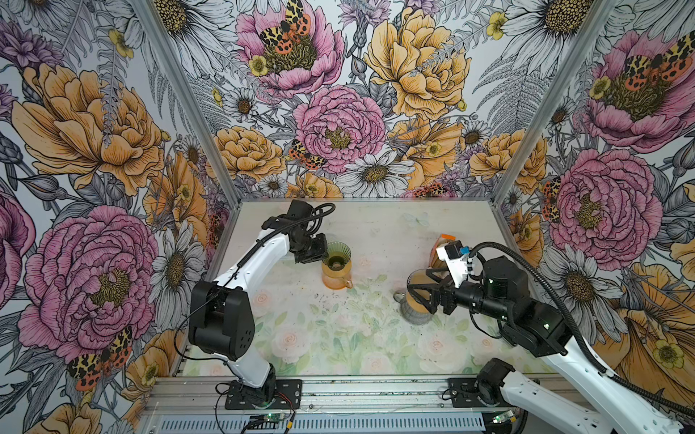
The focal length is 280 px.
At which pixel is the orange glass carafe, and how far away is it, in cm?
(335, 283), 96.0 cm
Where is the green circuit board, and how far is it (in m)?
(498, 418), 0.722 m
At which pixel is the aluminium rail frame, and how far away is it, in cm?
(416, 404), 74.1 cm
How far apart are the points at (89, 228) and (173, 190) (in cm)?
29.7
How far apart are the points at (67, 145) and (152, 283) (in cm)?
39.1
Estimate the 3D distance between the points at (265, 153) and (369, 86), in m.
0.48
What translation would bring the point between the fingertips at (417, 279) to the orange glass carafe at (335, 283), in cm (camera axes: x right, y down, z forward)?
-22.0, 7.3, 29.4
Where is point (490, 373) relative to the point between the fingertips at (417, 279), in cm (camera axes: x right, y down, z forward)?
17.7, 22.9, 0.1
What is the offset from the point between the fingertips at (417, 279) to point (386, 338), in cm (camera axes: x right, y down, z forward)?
-5.4, 22.1, 18.7
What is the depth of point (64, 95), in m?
0.54
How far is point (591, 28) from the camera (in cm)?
76.4
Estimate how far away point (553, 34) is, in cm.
80.4
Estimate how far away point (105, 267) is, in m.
0.62
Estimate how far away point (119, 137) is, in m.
0.66
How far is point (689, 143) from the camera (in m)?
0.56
